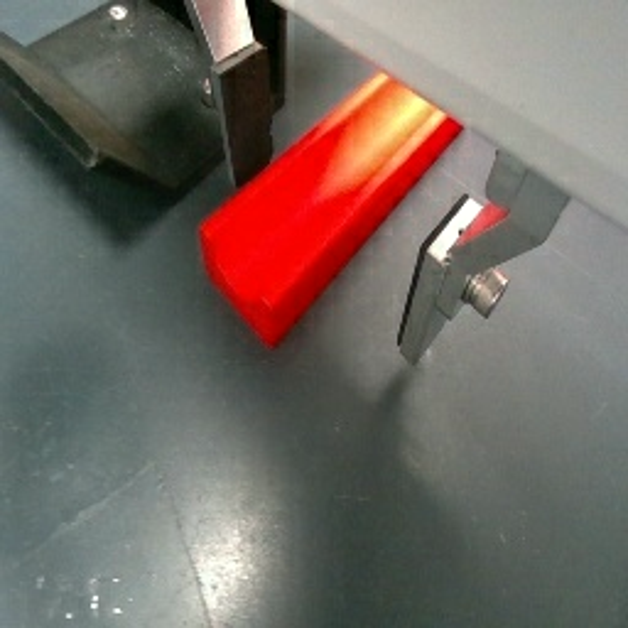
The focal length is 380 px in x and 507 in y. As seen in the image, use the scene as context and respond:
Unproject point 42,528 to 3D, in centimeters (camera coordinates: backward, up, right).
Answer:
(-11.5, -4.9, -8.0)

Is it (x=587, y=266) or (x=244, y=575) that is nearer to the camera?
(x=244, y=575)

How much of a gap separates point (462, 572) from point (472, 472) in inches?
0.99

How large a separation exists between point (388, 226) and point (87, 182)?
0.14m

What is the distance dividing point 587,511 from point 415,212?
0.360ft

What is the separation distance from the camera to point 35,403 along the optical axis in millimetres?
131

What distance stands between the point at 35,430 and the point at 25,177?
96mm

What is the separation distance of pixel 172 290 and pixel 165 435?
0.04 m

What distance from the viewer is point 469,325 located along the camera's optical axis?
0.16 m

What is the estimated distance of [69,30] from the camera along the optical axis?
211 millimetres

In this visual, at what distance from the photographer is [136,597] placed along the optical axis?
11.0 centimetres

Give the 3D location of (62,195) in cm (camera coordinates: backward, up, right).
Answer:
(-17.0, 4.0, -11.0)

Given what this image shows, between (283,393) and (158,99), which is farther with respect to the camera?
(158,99)

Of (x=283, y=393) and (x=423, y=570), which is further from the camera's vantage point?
(x=283, y=393)

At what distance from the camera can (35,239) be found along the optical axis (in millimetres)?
159

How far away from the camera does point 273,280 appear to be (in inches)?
5.25

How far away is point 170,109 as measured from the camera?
18.9 centimetres

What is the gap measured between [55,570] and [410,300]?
12.7cm

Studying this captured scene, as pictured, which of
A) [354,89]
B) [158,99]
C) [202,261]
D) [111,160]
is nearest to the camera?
[111,160]

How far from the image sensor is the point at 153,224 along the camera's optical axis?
6.56 inches

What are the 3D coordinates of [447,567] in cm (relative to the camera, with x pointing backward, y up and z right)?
(-11.8, -5.9, 4.4)

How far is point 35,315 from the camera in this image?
0.476ft

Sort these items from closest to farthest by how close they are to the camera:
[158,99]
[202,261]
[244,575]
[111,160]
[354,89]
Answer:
[244,575] → [111,160] → [202,261] → [158,99] → [354,89]
